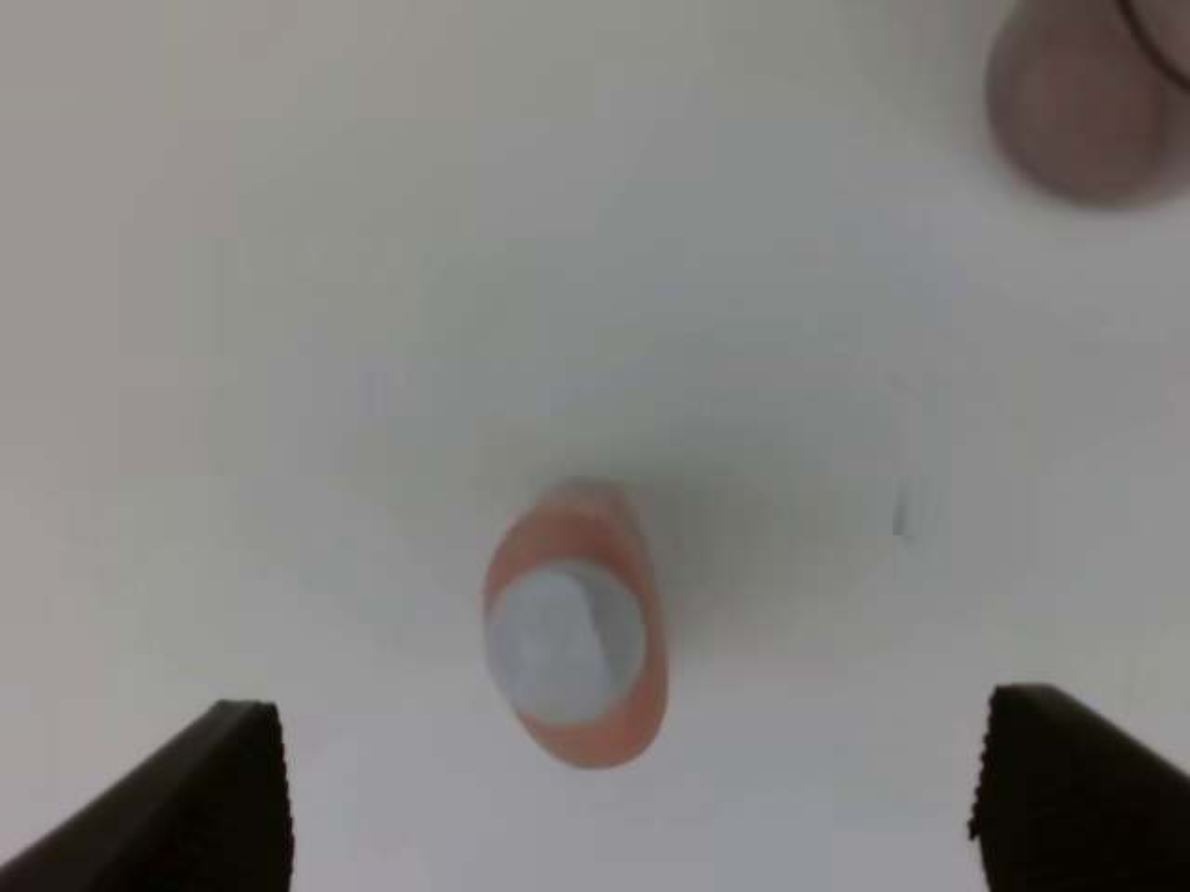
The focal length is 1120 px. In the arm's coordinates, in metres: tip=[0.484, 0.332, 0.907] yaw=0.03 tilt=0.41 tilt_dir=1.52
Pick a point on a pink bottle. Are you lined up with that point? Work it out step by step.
Pink bottle: pixel (571, 612)
Where the gripper would land: (610, 631)
Offset right in the picture ≈ -0.006 m
Offset up in the picture ≈ 0.003 m
Picture right, in the arm's axes = (cos(yaw), sin(yaw)) = (cos(0.03), sin(0.03)) = (1.000, 0.030)
Picture up, in the arm's axes = (-sin(yaw), cos(yaw)) = (-0.030, 1.000)
Move = offset right · picture right + offset up · picture up = -0.006 · (1.000, 0.030) + 0.003 · (-0.030, 1.000) = (-0.006, 0.003) m
Target = tip + move = (0.484, 0.332) + (-0.006, 0.003) = (0.478, 0.335) m
Length of the move = √((-0.006)² + 0.003²) = 0.007 m
Lined up (within 0.02 m)? 0.007 < 0.02, so yes
